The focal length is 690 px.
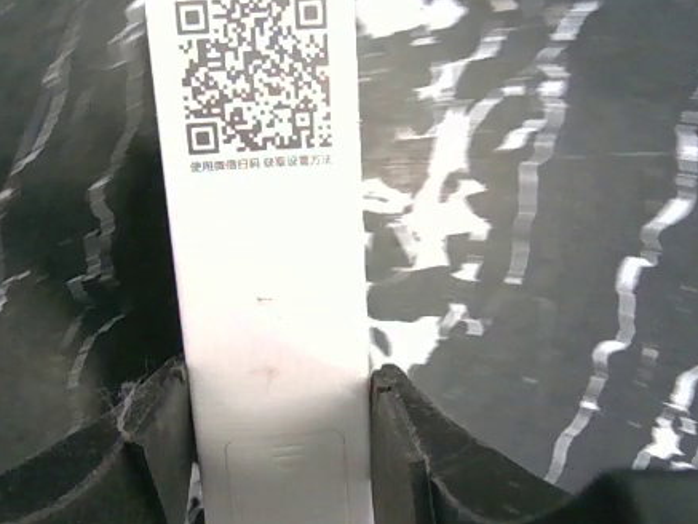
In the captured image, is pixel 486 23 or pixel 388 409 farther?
pixel 486 23

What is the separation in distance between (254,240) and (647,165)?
11.7 cm

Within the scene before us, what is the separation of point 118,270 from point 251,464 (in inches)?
2.31

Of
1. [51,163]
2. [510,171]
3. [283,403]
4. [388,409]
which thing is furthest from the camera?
[510,171]

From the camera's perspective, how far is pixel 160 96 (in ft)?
0.392

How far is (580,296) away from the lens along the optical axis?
190mm

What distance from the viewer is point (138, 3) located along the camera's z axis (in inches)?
6.08

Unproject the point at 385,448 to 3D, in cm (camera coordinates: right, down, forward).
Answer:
(0.5, 2.6, 9.7)

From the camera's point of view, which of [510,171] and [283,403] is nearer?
[283,403]

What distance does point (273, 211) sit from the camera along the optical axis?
0.412ft

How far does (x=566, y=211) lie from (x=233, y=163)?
9.9cm

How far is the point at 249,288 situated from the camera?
0.127 meters

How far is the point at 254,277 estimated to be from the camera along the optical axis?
0.127m

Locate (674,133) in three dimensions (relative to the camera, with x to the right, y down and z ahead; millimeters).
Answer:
(86, -34, 189)

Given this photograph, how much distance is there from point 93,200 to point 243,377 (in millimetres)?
60

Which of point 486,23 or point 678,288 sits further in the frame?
point 678,288

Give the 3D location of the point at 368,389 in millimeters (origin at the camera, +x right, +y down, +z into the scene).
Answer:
(4, 25, 136)

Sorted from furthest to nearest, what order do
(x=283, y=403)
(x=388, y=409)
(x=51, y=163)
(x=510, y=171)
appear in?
(x=510, y=171)
(x=51, y=163)
(x=283, y=403)
(x=388, y=409)

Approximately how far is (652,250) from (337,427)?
4.28 inches

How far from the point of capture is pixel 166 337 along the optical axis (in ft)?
0.547

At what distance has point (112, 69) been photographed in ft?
0.509

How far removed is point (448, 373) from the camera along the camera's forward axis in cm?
18.5

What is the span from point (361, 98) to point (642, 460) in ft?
0.435
